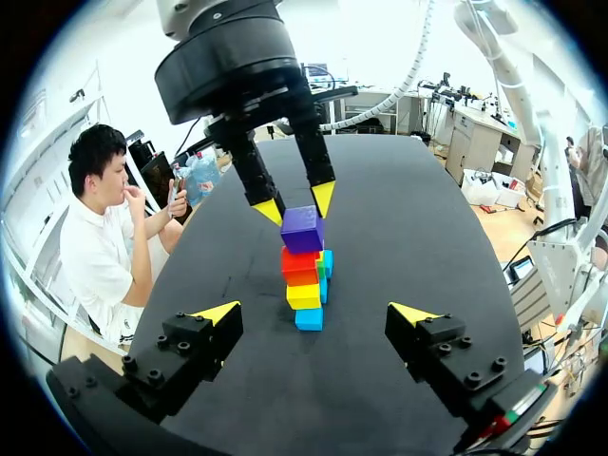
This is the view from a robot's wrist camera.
spatial distance the small purple cube @ (302,229) to pixel (150,148)	206.8cm
distance camera to pixel (412,118)	229.2cm
greater camera distance (pixel (236,184), the small purple cube @ (302,229))	pixel (236,184)
depth reading for pixel (257,376)	20.1cm
shallower of pixel (356,270) and pixel (150,148)	pixel (356,270)
viewer distance to pixel (339,67)	205.6cm
lens-to-pixel (434,269) distance	27.9cm
